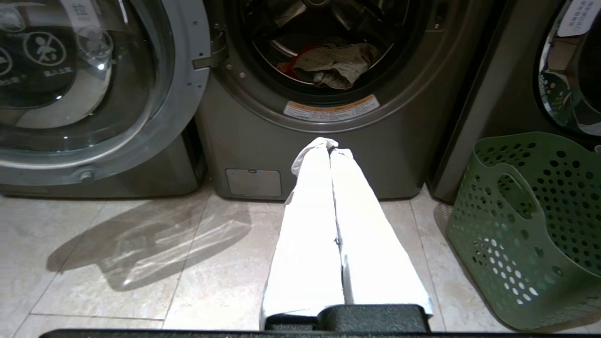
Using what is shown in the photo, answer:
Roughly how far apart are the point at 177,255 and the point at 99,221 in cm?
30.3

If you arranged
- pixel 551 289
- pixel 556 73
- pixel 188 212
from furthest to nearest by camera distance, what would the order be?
1. pixel 188 212
2. pixel 556 73
3. pixel 551 289

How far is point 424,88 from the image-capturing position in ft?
2.393

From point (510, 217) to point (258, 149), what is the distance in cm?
61.5

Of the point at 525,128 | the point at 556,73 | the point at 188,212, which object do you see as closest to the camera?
the point at 556,73

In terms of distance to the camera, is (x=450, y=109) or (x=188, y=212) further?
(x=188, y=212)

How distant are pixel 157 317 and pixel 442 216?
2.821 ft

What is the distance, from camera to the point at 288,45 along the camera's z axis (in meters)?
1.171

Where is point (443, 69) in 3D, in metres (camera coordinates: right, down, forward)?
(0.330, -0.242, 0.697)

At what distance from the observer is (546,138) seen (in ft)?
2.512

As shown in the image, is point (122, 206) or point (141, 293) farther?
point (122, 206)

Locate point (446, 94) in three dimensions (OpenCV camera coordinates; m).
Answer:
(0.359, -0.196, 0.741)

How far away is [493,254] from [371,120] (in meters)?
0.426

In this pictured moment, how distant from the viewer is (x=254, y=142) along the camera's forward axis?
0.835 m

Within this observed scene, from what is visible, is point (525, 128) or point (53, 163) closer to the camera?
point (53, 163)

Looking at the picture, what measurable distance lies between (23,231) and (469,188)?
1271 mm

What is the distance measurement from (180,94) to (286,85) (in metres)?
0.259

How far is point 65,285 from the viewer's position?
0.799 meters

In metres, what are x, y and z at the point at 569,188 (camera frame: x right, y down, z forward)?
(0.673, 0.035, 0.752)

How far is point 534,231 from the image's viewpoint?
565mm

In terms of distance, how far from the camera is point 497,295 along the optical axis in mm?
711

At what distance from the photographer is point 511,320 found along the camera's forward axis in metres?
0.698

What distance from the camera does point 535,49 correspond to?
63.6cm
